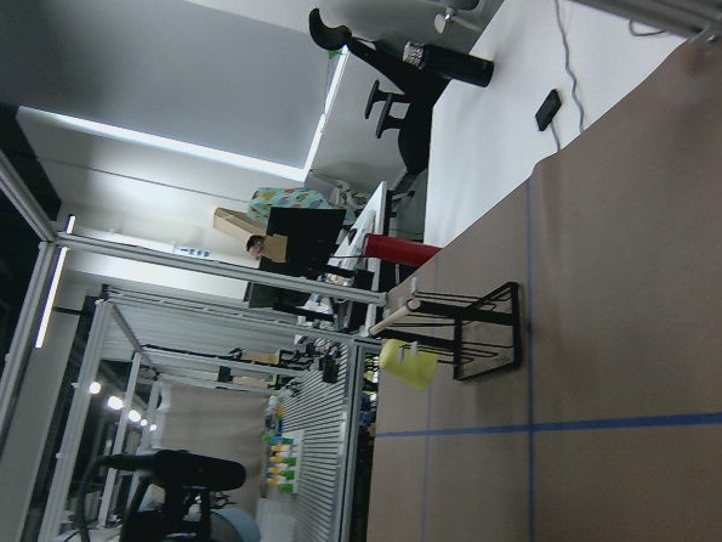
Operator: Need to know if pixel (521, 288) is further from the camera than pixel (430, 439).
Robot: No
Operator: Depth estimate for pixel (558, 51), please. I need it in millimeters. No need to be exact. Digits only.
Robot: 1080
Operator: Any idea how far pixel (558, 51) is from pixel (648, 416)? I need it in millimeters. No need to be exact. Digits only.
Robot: 777
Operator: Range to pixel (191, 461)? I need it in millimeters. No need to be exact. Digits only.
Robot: 445
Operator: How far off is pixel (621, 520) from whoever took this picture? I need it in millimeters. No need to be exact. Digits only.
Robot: 565
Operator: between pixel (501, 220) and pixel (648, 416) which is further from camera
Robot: pixel (501, 220)
